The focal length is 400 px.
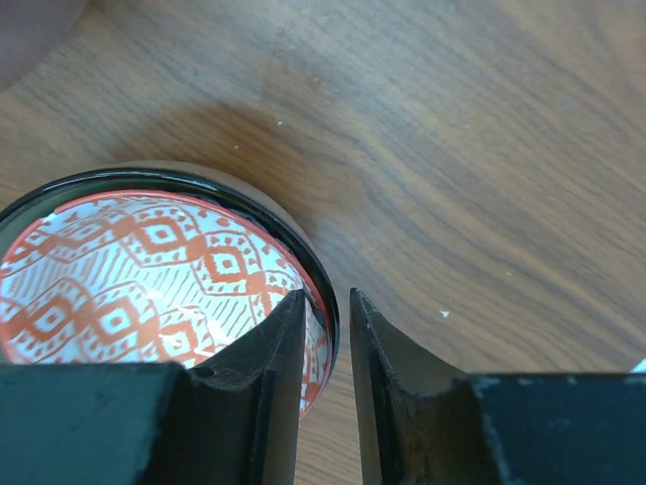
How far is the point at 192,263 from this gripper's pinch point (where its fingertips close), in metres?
0.068

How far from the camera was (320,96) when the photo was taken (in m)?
0.175

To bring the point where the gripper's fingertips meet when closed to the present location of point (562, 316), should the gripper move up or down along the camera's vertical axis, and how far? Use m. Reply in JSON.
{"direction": "down", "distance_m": 0.024}

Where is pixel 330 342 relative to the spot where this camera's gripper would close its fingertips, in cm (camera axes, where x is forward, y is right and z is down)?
(0.1, 0.1, 1.7)

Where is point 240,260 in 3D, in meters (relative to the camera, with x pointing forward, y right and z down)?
(0.175, -0.040, 0.005)

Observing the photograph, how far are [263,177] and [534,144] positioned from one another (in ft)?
0.439

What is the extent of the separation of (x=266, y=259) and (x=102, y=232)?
0.065 metres

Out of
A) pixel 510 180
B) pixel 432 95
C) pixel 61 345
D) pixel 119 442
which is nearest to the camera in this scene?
pixel 119 442

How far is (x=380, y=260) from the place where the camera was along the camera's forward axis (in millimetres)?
213

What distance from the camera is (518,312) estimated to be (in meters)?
0.239

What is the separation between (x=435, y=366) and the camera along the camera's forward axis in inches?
3.02

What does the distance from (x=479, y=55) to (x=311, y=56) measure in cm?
7.5

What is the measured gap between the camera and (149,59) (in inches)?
6.35

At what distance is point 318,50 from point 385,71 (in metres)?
0.030

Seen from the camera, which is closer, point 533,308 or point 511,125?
point 511,125

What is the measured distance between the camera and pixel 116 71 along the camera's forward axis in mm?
162

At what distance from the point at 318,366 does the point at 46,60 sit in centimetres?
16.3

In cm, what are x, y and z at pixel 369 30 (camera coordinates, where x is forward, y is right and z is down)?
(16.6, 1.6, -9.2)

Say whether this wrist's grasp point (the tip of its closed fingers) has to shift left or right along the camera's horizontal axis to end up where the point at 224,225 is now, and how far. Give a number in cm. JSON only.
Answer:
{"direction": "left", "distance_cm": 4.2}

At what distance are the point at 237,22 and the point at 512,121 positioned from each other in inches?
5.19

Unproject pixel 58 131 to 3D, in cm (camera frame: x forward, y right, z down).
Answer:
(16.9, -11.8, -5.0)

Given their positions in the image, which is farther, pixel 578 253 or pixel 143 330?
pixel 578 253

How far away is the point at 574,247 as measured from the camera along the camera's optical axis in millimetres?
223

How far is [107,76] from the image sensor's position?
0.162 metres

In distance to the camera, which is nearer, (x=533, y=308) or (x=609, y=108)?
(x=609, y=108)

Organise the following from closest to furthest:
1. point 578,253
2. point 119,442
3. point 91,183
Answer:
point 119,442 → point 91,183 → point 578,253

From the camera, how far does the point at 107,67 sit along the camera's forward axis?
0.528 ft
